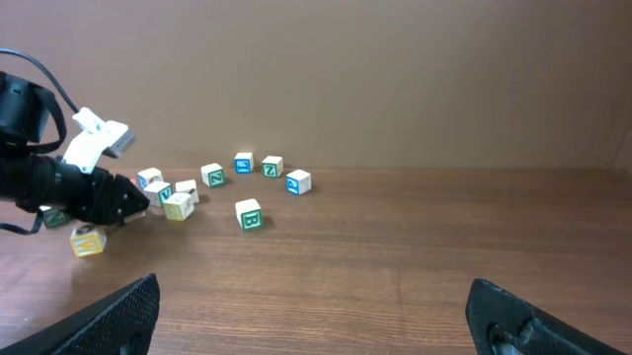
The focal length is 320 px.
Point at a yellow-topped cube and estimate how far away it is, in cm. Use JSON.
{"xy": [89, 240], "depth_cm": 39.9}
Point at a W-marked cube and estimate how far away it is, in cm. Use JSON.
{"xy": [179, 203], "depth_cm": 46.3}
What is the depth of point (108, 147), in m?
0.392
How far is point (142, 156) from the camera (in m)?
0.655
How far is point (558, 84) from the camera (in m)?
0.543
